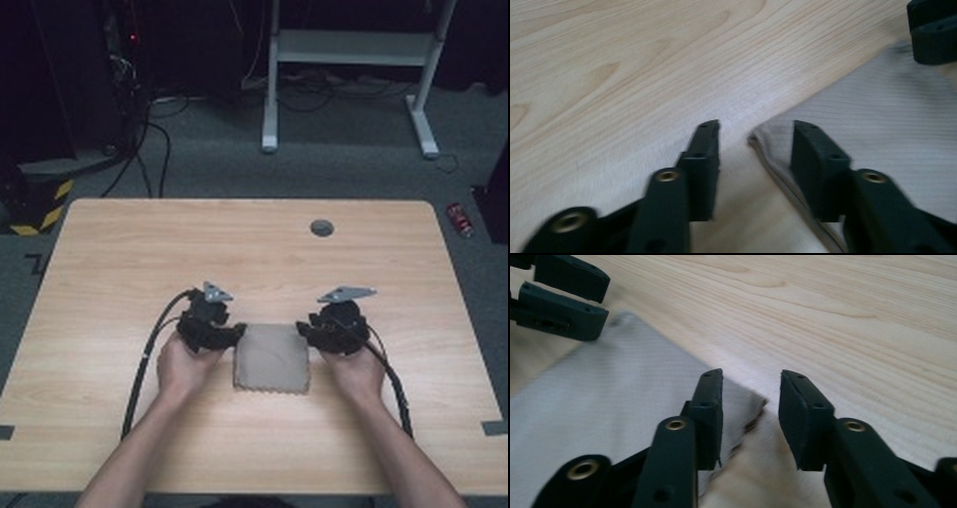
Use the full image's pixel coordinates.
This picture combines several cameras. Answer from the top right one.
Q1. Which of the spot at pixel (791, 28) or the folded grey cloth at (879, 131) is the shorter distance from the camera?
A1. folded grey cloth at (879, 131)

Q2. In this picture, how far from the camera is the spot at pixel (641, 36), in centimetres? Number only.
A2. 14.8

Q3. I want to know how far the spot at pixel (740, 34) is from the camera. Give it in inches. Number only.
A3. 6.0

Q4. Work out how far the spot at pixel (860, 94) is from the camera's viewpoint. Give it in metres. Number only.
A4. 0.139

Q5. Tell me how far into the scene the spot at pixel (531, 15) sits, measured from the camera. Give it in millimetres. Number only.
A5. 149

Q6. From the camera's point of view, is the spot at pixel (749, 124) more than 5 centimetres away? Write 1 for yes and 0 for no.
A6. 1

